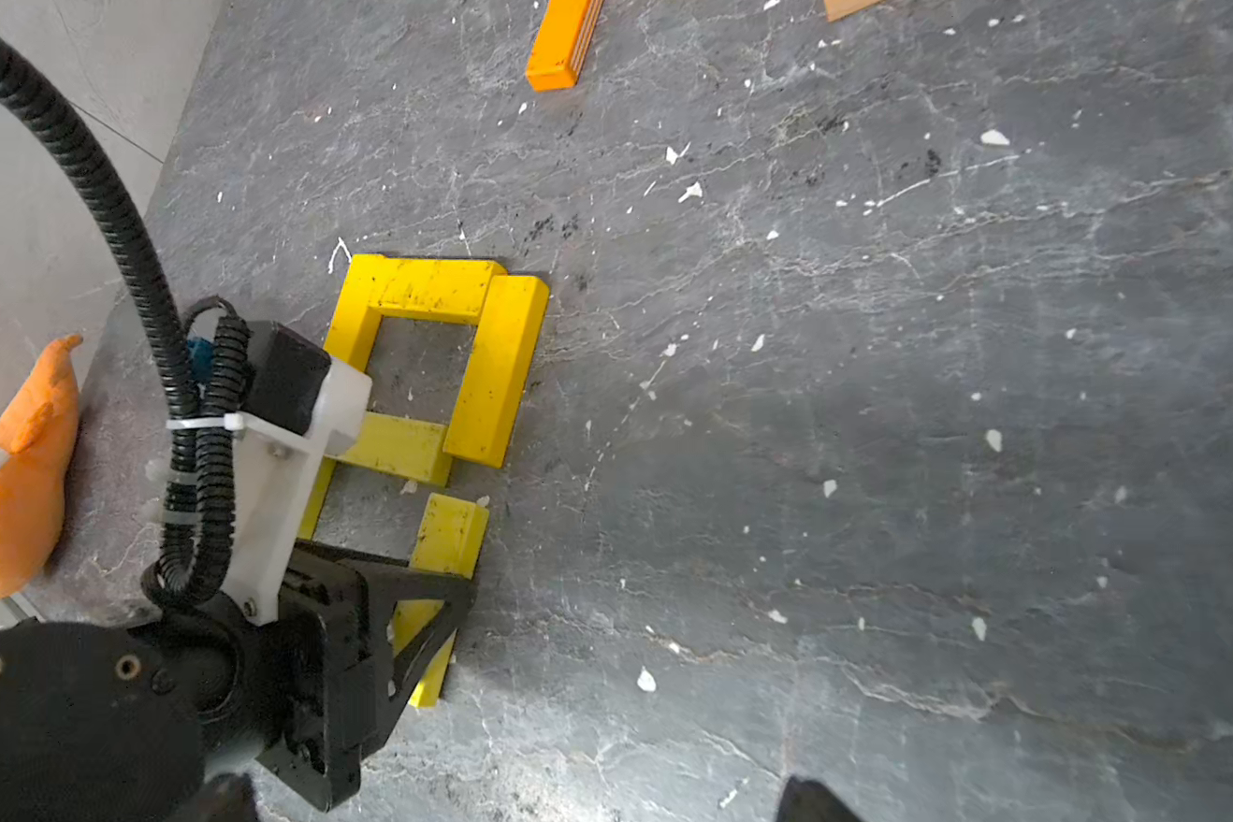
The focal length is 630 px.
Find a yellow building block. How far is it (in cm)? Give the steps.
Location: (510, 324)
Opposite edges: (471, 460), (524, 276)
Apparent span = √((524 − 471)² + (460 − 276)²) = 191 px
Actual span ≈ 9.0 cm
Depth = focal length × actual span ÷ apparent span = 630 × 9.0 ÷ 191 = 29.7 cm
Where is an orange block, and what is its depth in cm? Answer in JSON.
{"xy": [559, 51], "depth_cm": 34.2}
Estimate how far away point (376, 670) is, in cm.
22.0
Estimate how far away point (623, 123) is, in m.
0.322
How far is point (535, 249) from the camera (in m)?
0.335
